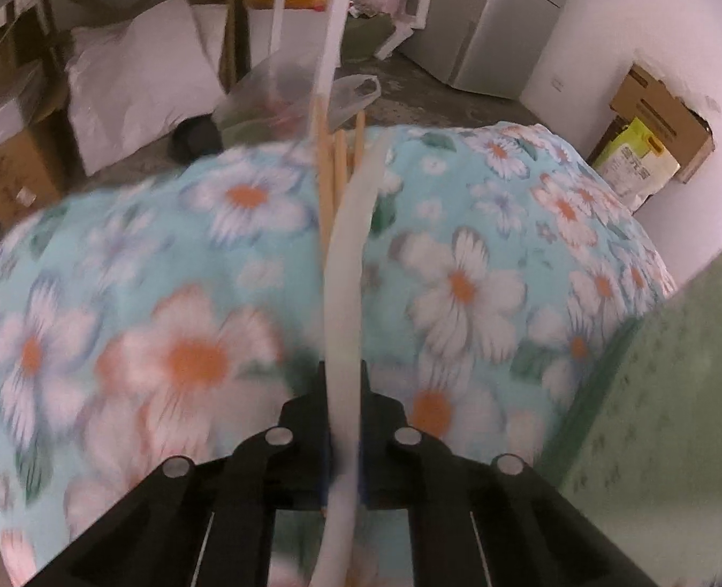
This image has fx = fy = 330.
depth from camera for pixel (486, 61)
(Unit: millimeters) roughly 1278 mm
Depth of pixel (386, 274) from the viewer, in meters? roughly 0.136 m
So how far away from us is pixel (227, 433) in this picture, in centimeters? roughly 9.0 cm
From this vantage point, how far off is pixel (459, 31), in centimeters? roughly 117.2 cm
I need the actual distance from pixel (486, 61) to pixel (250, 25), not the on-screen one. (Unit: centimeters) roughly 113.3 cm
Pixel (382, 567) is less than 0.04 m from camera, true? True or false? false
